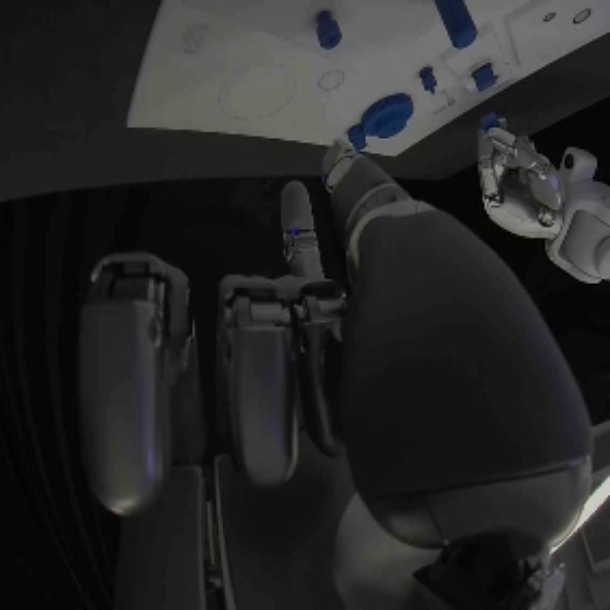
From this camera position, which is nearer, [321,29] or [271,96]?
[321,29]

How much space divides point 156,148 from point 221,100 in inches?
3.12

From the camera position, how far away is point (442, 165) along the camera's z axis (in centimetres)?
62.6

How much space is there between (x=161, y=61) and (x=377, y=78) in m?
0.182

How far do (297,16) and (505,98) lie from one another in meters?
0.378

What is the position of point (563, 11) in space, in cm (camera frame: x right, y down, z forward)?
(22.4, -20.6, 12.8)

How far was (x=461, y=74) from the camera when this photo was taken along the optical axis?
0.223 metres

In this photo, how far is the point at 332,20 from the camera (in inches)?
4.90

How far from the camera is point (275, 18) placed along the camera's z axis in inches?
4.83

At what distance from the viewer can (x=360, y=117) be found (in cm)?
28.1

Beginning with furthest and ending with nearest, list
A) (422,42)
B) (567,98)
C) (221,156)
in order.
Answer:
(567,98) > (221,156) > (422,42)

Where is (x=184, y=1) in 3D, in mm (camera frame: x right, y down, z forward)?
(-61, -105, 97)

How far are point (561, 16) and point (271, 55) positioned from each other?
26.8cm

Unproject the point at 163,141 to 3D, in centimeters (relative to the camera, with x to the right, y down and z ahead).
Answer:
(-12.9, -10.7, 22.4)

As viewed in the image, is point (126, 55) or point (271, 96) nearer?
point (126, 55)

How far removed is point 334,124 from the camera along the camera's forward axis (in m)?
0.283

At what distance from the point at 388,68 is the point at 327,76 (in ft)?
0.188

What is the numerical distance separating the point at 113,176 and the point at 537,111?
688 mm

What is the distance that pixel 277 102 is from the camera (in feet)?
0.717

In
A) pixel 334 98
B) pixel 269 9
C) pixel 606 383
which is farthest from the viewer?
pixel 606 383

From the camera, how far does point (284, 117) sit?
0.244 m

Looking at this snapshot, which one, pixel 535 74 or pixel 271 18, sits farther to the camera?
pixel 535 74

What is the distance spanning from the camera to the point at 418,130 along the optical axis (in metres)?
0.363
